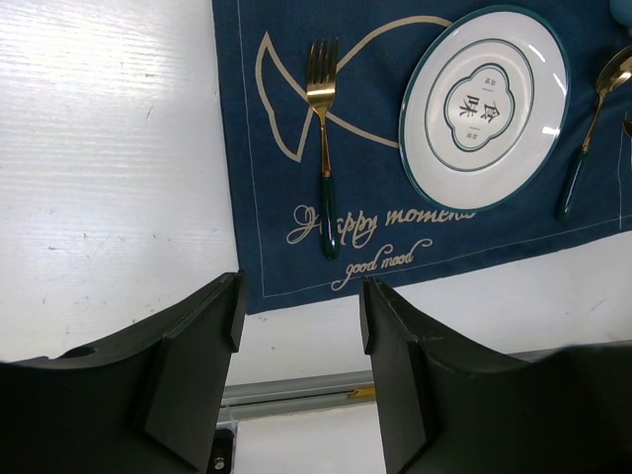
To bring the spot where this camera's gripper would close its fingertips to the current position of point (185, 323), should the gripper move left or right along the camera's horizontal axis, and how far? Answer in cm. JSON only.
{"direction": "left", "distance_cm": 2.6}

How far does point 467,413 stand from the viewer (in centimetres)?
5.3

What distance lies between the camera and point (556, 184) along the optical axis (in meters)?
0.427

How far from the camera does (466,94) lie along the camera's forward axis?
34.8 cm

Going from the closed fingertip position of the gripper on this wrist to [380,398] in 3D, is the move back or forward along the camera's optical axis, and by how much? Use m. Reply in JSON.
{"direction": "back", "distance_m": 0.036}

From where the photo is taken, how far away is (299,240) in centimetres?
36.1

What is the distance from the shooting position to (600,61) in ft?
1.241

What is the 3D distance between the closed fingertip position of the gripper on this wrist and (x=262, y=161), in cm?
19.4

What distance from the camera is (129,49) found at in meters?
0.265

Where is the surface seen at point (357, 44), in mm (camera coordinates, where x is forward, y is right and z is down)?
(305, 33, -155)

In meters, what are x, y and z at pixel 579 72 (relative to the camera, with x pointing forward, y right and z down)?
(0.376, 0.258, -0.165)

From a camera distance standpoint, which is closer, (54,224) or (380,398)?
(380,398)

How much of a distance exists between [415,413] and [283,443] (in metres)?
0.451

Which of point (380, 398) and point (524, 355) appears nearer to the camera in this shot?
point (380, 398)

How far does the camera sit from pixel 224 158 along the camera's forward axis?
12.32 inches

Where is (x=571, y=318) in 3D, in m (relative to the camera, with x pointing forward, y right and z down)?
(0.539, 0.358, 0.109)

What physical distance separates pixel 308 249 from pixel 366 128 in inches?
4.77

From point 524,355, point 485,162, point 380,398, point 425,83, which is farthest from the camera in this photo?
point 524,355

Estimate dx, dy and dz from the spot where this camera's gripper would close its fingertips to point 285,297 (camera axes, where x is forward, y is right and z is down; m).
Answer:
(0.233, -0.024, 0.039)

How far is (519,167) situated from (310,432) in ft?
1.260

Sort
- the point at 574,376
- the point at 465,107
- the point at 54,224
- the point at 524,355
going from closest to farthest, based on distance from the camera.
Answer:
the point at 574,376, the point at 54,224, the point at 465,107, the point at 524,355

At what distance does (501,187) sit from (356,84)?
0.191 meters

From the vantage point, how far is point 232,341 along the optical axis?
14.0 cm

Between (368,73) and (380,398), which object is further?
(368,73)

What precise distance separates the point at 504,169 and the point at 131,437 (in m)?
0.407

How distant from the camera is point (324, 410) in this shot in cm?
46.1

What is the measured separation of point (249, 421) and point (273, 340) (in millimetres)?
109
